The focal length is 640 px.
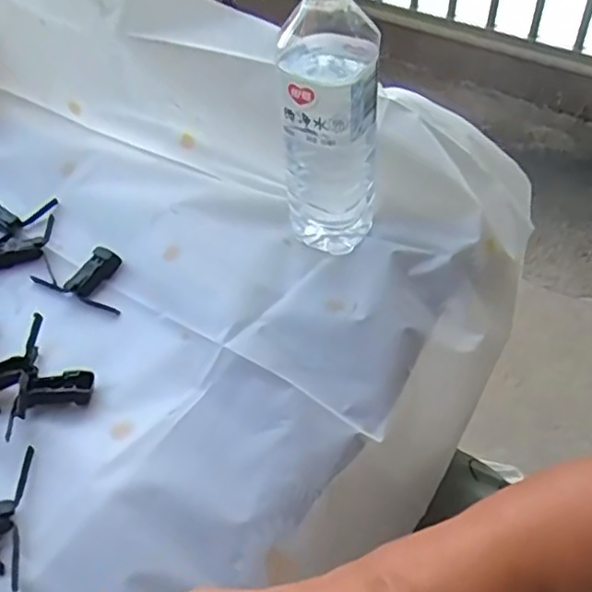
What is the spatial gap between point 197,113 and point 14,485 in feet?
1.103

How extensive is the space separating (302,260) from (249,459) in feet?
0.586

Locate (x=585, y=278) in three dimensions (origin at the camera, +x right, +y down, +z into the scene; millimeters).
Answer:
(556, -33, 1238)

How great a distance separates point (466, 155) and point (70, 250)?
33.5 cm

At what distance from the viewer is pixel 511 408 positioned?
39.18 inches

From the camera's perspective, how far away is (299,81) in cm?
41.1

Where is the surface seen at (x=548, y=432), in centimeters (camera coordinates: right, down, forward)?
(38.2, 20.6, 97.2)

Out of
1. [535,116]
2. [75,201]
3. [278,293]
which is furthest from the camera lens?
[535,116]

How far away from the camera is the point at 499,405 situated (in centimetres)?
99.4

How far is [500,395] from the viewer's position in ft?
3.302

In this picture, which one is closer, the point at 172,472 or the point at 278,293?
the point at 172,472

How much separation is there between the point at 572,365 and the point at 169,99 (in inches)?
31.61

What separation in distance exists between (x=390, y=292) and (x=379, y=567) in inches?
9.16

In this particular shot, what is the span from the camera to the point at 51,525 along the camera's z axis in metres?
0.357

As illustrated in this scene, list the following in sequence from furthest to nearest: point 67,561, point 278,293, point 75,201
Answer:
point 75,201
point 278,293
point 67,561

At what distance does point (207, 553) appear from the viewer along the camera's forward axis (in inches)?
13.56

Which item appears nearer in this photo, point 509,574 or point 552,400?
point 509,574

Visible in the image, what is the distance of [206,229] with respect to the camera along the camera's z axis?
0.506 m

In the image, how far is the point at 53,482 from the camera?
37.5 centimetres

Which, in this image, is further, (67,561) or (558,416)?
(558,416)

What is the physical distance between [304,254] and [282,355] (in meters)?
0.111

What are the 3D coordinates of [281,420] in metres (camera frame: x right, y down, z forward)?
(-0.009, 0.077, 0.396)

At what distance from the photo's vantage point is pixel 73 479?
37.7 cm
